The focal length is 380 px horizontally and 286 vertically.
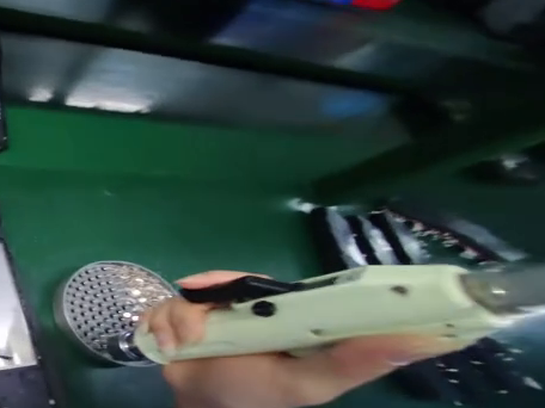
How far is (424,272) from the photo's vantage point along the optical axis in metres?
0.210

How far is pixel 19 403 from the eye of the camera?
0.704 ft

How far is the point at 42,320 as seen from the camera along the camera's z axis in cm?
27.2

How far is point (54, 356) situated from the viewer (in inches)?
10.25

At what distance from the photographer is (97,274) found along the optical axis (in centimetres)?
33.9

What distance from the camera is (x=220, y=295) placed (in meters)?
0.237

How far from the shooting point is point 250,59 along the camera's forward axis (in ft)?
3.353
